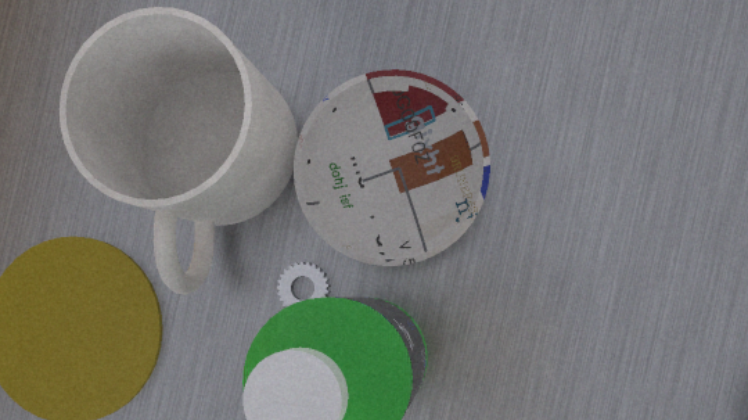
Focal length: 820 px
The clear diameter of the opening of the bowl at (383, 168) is 9 centimetres.
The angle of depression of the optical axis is 81 deg.
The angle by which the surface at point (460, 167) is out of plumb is 54 deg.
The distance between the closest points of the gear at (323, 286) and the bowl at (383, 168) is 2 centimetres.
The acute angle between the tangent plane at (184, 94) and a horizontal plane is 0 deg.
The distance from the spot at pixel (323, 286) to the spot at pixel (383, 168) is 7 centimetres.
